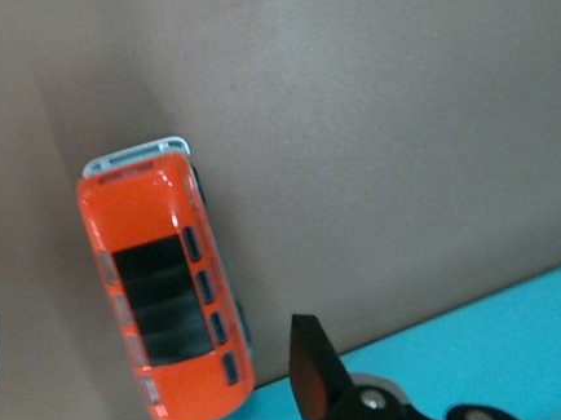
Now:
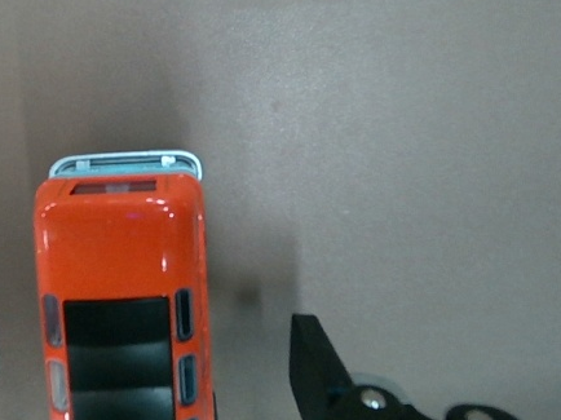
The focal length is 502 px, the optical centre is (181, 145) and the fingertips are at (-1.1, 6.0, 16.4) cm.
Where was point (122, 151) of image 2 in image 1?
[130, 147]
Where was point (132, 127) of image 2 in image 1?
[134, 128]
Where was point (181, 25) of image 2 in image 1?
[151, 47]
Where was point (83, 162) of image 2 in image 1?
[104, 161]
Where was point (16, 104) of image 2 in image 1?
[48, 132]
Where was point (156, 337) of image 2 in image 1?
[177, 262]
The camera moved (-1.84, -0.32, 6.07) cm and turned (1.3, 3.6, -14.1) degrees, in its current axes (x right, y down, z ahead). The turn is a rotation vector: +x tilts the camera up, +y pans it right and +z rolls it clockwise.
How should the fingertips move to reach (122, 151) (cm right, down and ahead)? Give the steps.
Same point in image 1: (130, 147)
Lens distortion: small
With the camera's turn undone = (130, 147) rotated by (-1.3, -3.6, 14.1) degrees = (98, 142)
Disparity in x = 98 − 122 = -24 px
Pixels from centre = 98 − 181 = -83 px
Depth = (focal length × move right − pixels from centre × move ahead) / disparity = (502 × (-1.84) − (-83) × 6.07) / (-24) = (-923.68 − (-503.81)) / (-24) = -419.87 / (-24) = 17.5 cm
Right of the camera = (x − centre x) × depth / focal length = (122 − 181) × 17.5 / 502 = -2.1 cm
Down from the camera = (y − centre y) × depth / focal length = (151 − 145) × 17.5 / 502 = 0.2 cm
From the fingertips = (right, down, depth) − fingertips = (-2.1, 0.2, 17.5) − (-1.1, 6.0, 16.4) = (-1.0, -5.8, 1.1) cm
Between the fingers? no
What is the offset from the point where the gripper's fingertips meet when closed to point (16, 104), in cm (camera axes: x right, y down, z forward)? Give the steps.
Same point in image 1: (48, 132)
Lens distortion: small
With the camera's turn undone = (48, 132) rotated by (-1.3, -3.6, 14.1) degrees = (20, 107)
Disparity in x = 20 − 16 = 4 px, too small to triangulate
Depth by eye ≈ 17.2 cm
Right of the camera = (x − centre x) × depth / focal length = (16 − 181) × 17.2 / 502 = -5.7 cm
Down from the camera = (y − centre y) × depth / focal length = (104 − 145) × 17.2 / 502 = -1.4 cm
From the fingertips = (right, down, depth) − fingertips = (-5.7, -1.4, 17.2) − (-1.1, 6.0, 16.4) = (-4.6, -7.4, 0.8) cm
Between the fingers? no
